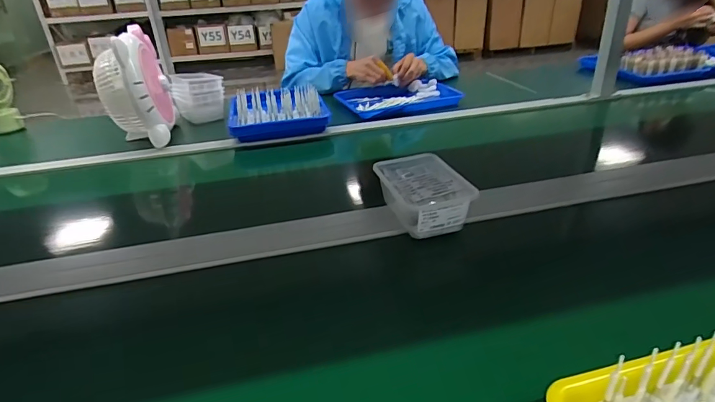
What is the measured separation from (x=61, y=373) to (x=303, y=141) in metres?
1.212

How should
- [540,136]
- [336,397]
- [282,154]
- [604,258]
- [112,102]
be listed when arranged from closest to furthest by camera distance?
[336,397] → [112,102] → [282,154] → [604,258] → [540,136]

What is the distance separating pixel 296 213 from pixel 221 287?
0.481 meters

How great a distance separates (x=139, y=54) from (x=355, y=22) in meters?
0.715

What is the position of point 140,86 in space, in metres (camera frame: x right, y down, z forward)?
(-0.492, -0.260, 0.979)

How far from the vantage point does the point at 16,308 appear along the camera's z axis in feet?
4.559

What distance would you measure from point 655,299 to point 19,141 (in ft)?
6.003

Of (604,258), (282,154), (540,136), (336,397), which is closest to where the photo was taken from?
(336,397)

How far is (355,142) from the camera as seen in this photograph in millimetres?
1637

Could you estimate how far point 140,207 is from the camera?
1147 mm

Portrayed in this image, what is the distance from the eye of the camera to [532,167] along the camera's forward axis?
1469 millimetres

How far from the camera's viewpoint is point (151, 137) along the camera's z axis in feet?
3.356

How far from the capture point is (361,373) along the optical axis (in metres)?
0.694

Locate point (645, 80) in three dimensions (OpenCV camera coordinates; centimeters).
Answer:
(97.1, -40.6, 145.4)

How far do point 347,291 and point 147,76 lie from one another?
720 millimetres

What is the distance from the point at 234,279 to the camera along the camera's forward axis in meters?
0.733

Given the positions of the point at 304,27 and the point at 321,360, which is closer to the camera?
the point at 321,360

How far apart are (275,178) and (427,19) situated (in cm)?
88.3

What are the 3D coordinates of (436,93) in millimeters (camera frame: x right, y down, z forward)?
(247, -337, 1350)

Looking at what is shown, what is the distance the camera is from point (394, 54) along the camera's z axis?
158.0 centimetres

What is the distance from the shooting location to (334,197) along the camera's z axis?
1189 mm

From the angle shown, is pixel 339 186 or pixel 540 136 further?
pixel 540 136
